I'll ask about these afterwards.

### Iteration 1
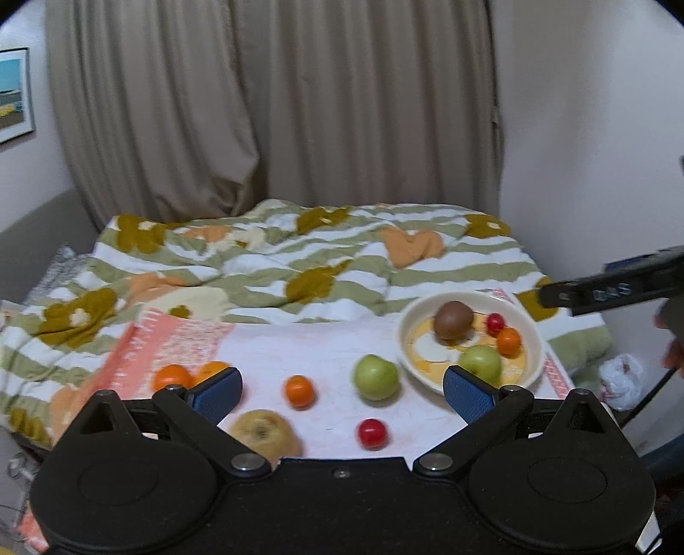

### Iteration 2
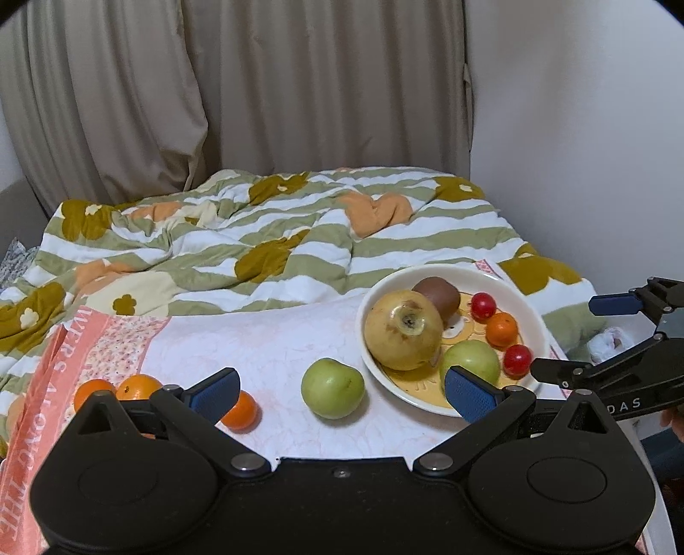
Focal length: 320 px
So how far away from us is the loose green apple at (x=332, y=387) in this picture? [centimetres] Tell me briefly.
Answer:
That's 24.8 centimeters.
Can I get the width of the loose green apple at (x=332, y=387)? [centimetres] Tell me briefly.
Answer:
Around 5.3 centimeters across.
